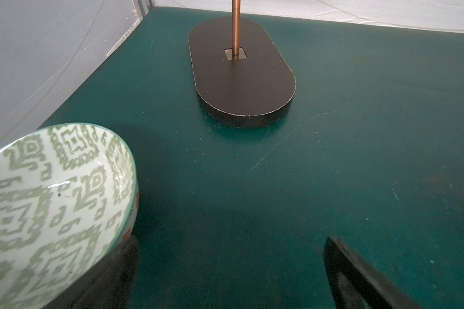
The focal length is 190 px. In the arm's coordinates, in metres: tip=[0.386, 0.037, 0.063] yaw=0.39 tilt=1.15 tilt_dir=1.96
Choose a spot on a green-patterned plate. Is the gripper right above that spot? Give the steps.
Green-patterned plate: pixel (49, 194)
Where the gripper would land: (232, 266)
Gap right in the image: about -0.143 m
Gap up in the image: about 0.045 m
Image right, in the arm's axes = (cos(yaw), sin(yaw)) = (cos(0.39), sin(0.39)) = (0.925, 0.380)
Image up, in the arm's axes = (-sin(yaw), cos(yaw)) = (-0.380, 0.925)
Move = gap right * image right + gap up * image up = -0.143 * (0.925, 0.380) + 0.045 * (-0.380, 0.925) = (-0.149, -0.013) m
Target = tip + move = (0.386, 0.037) + (-0.149, -0.013) = (0.237, 0.024) m
Distance to move = sqrt((-0.149)^2 + (-0.013)^2) = 0.150 m
Lined up (within 0.02 m)? 0.150 >= 0.02, so no
